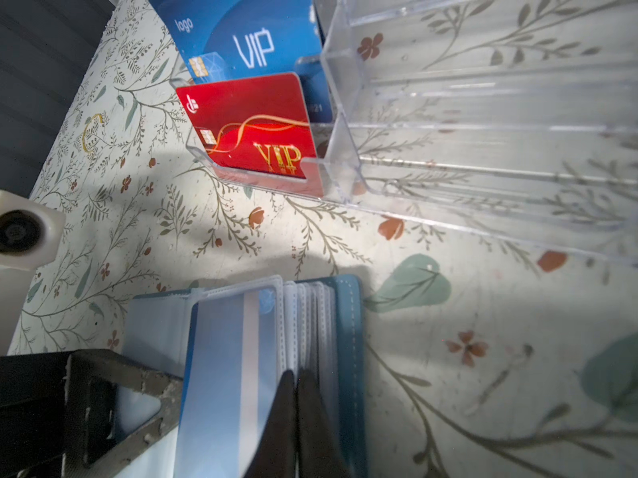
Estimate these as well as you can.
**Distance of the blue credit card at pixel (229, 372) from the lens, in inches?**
4.1 inches

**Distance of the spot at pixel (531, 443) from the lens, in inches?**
3.3 inches

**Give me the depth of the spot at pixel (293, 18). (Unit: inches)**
3.6 inches

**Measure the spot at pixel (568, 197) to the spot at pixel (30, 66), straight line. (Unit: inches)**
26.2 inches

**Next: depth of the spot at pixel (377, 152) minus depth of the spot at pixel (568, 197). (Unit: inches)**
1.4 inches

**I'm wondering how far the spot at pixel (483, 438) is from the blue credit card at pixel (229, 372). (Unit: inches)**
3.5 inches

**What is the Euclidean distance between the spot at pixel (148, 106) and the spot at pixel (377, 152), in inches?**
10.2 inches

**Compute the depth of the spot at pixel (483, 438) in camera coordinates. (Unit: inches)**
3.5 inches

